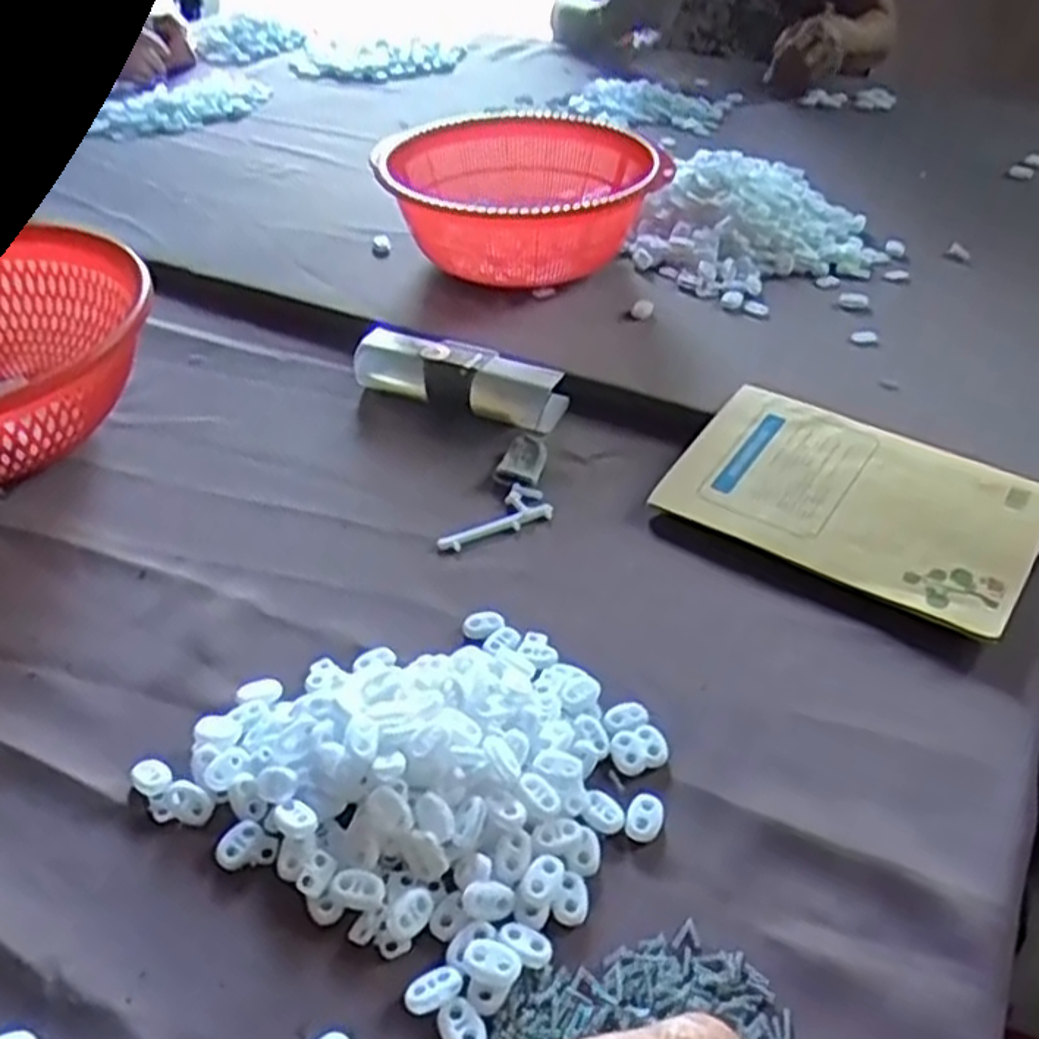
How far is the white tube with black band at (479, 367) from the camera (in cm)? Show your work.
Edge pixels: (355, 349), (568, 406)
Physical span ≈ 15.8 cm
Apparent span = sqrt((568 - 355)^2 + (406 - 349)^2) = 220 px
Focal length ≈ 950 px
Distance from the camera = focal length * physical span / apparent span = 950 * 15.8 / 220 = 68.2 cm
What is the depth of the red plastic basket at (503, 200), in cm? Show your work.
Edge pixels: (369, 165), (676, 167)
Physical span ≈ 25.9 cm
Apparent span = sqrt((676 - 369)^2 + (167 - 165)^2) = 307 px
Distance from the camera = focal length * physical span / apparent span = 950 * 25.9 / 307 = 80.1 cm
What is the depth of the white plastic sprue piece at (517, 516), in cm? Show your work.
Edge pixels: (436, 546), (552, 505)
Physical span ≈ 7.6 cm
Apparent span = sqrt((552 - 436)^2 + (546 - 505)^2) = 123 px
Distance from the camera = focal length * physical span / apparent span = 950 * 7.6 / 123 = 58.7 cm
